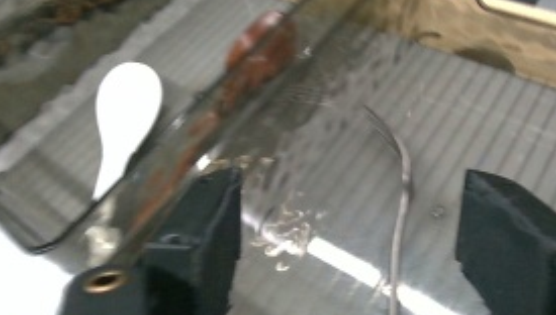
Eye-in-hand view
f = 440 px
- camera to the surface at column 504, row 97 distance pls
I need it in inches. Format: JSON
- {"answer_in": 10.0}
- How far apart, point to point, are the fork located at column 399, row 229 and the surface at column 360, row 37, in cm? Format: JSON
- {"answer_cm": 11.1}
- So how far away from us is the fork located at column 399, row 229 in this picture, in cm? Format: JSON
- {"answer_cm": 22.1}
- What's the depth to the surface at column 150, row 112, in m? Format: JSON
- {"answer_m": 0.284}
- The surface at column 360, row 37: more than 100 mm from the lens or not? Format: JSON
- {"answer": true}
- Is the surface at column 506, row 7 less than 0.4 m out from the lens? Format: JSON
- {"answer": true}
